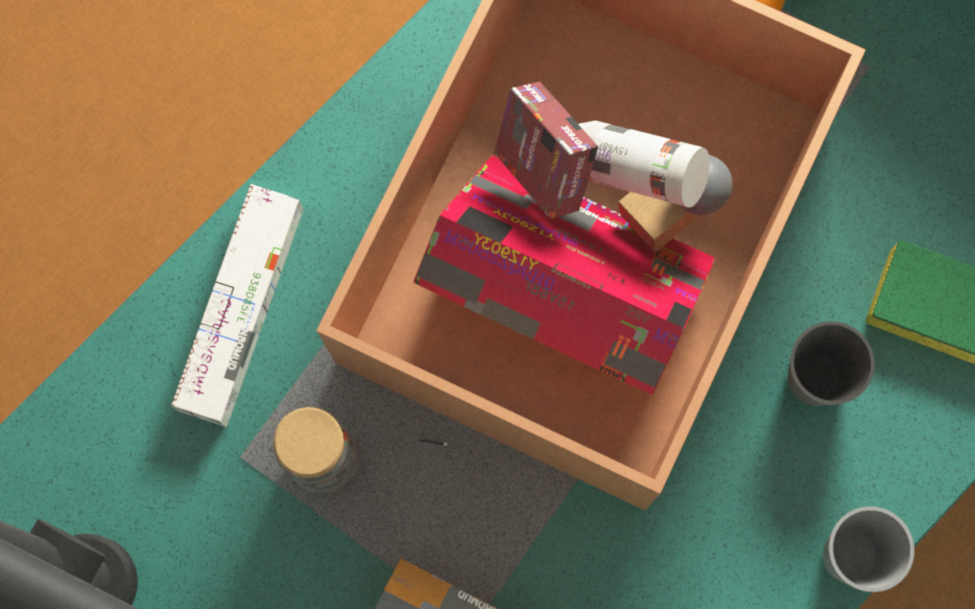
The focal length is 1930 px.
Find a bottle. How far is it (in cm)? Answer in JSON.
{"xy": [648, 164], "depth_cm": 153.4}
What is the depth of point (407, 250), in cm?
171.5
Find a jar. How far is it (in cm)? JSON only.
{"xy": [315, 450], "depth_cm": 154.3}
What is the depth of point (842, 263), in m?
1.713
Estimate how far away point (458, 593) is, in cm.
158.9
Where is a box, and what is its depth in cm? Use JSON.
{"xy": [564, 276], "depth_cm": 153.5}
